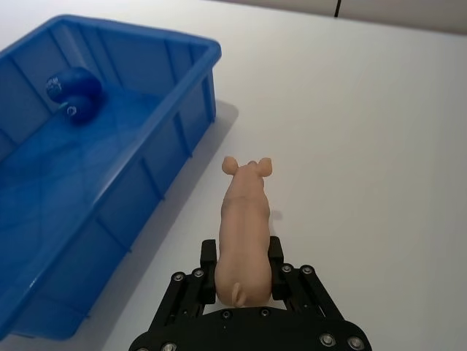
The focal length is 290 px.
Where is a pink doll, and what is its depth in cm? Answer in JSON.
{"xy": [244, 212], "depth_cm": 16.1}
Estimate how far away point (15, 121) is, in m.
0.26
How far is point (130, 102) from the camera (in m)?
0.30
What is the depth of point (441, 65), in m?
0.32
